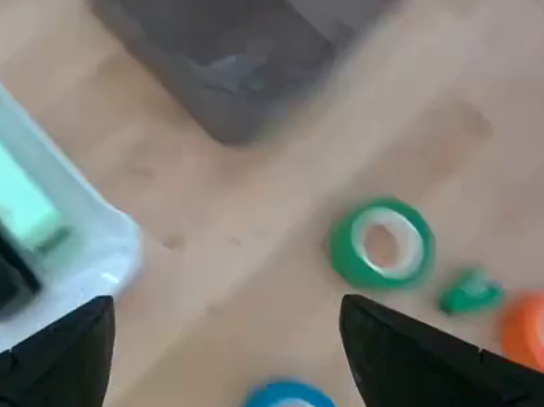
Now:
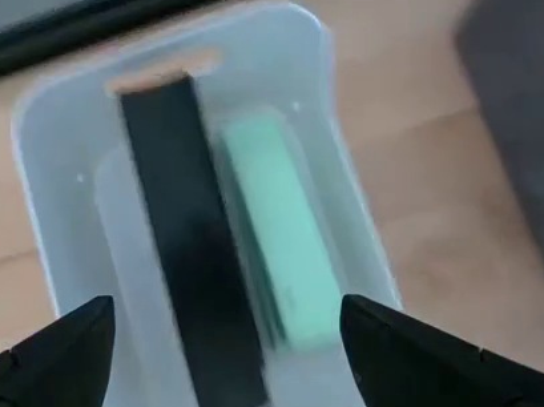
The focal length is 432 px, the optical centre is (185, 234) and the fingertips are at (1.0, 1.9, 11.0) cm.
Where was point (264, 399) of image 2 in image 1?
[19, 289]
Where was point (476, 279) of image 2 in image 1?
[172, 160]
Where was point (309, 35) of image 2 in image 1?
out of view
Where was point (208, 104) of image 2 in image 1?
out of view
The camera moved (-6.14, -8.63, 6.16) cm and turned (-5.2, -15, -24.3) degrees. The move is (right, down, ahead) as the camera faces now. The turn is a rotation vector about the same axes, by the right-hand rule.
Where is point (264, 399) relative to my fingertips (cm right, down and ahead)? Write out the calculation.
Match in image 1: (19, 289)
Lens distortion: small
Without the rotation = (19, 289) rotated by (5.2, 15, 24.3) degrees = (137, 203)
Parallax in y = 203 - 399 = -196 px
Pixels from centre = 203 - 234 = -31 px
Depth = (focal length * move down - pixels from centre * move ahead) / parallax = (432 * (-8.63) - (-31) * 6.16) / (-196) = (-3728.16 - (-190.96)) / (-196) = -3537.2 / (-196) = 18.0 cm
Right of the camera = (x - centre x) * depth / focal length = (264 - 185) * 18.0 / 432 = 3.3 cm
Down from the camera = (y - centre y) * depth / focal length = (399 - 234) * 18.0 / 432 = 6.9 cm
From the fingertips = (right, down, depth) - fingertips = (3.3, 6.9, 18.0) - (1.0, 1.9, 11.0) = (2.3, 5.0, 7.0) cm
Would closing now pinch that exact spot? no
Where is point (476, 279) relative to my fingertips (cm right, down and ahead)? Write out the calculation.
Match in image 1: (172, 160)
Lens distortion: small
Without the rotation = (172, 160) rotated by (5.2, 15, 24.3) degrees = (327, 142)
Parallax in x = 327 - 476 = -149 px
Pixels from centre = 327 - 185 = 142 px
Depth = (focal length * move right - pixels from centre * move ahead) / parallax = (432 * (-6.14) - 142 * 6.16) / (-149) = (-2652.48 - 874.72) / (-149) = -3527.2 / (-149) = 23.7 cm
Right of the camera ~ 16.2 cm
Down from the camera ~ 2.5 cm
From the fingertips = (right, down, depth) - fingertips = (16.2, 2.5, 23.7) - (1.0, 1.9, 11.0) = (15.2, 0.6, 12.7) cm
Would closing now pinch that exact spot? no
